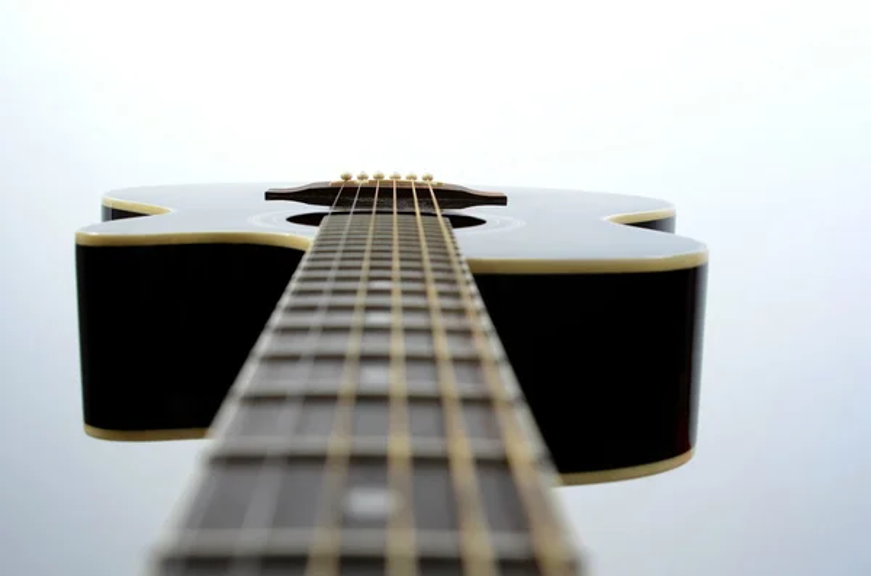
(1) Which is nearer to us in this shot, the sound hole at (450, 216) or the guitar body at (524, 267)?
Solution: The guitar body
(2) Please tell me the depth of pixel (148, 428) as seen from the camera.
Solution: 0.691 meters
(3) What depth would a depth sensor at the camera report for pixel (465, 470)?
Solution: 0.414 meters
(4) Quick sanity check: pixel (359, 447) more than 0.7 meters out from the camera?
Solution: No
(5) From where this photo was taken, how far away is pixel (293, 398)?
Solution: 0.445 meters
